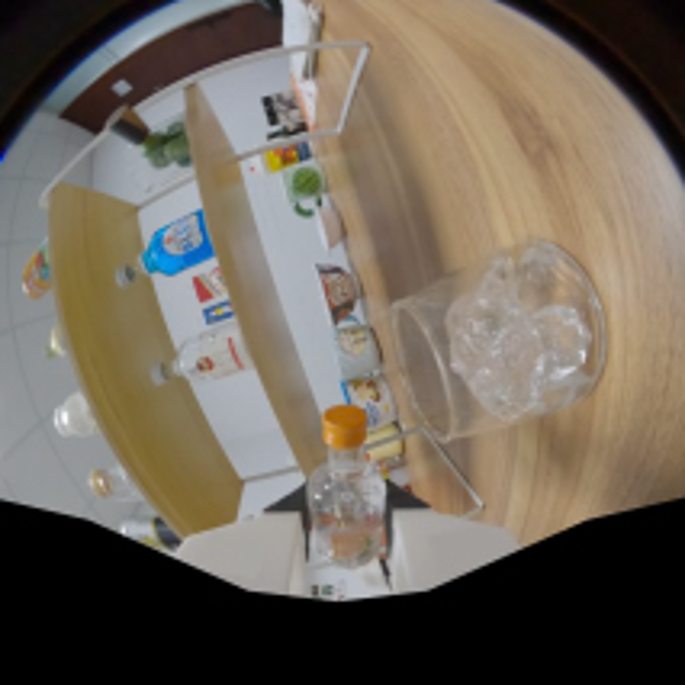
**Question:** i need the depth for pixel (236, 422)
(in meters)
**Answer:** 2.143 meters

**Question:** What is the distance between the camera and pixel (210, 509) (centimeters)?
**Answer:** 28.4 centimeters

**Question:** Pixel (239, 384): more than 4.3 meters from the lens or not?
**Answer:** No

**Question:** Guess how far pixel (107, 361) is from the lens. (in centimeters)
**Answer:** 19.9 centimeters

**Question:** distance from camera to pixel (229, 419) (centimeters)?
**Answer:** 212.9 centimeters

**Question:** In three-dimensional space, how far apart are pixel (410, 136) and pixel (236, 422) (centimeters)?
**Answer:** 233.1 centimeters

